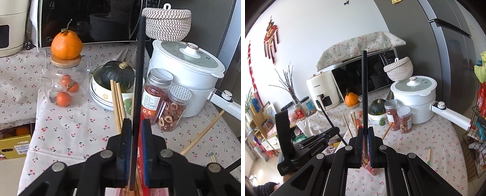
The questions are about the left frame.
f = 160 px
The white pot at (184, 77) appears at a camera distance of 14 inches.
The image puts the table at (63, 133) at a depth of 14 inches.
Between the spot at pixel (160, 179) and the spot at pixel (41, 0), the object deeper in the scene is the spot at pixel (41, 0).
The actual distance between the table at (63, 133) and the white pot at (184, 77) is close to 13 inches.
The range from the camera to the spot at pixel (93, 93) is 17 inches.
